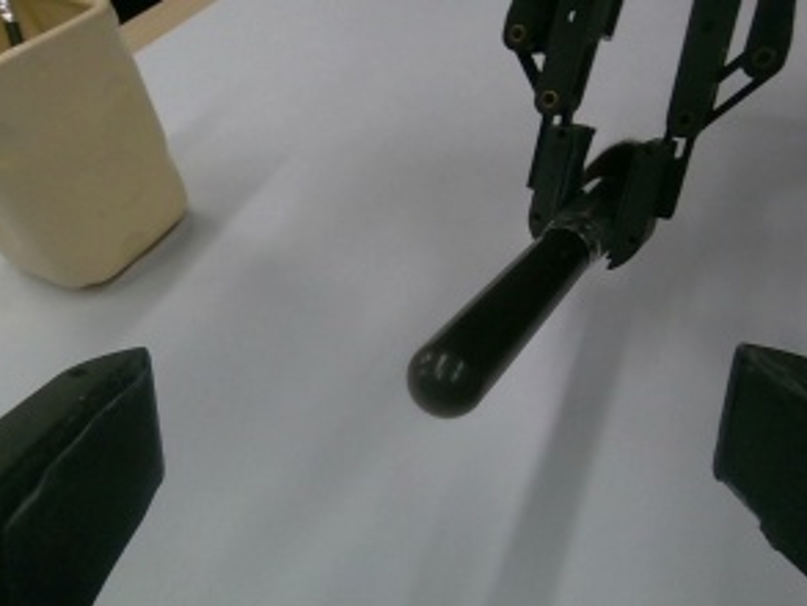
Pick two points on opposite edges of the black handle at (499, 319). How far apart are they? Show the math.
Real span ≈ 1.5 cm
Opposite edges: (477, 297), (524, 344)
Span in pixels = √((524 − 477)² + (344 − 297)²) = 66 px
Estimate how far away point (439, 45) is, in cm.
43.0
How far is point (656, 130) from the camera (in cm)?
33.7
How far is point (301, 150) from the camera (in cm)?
35.4
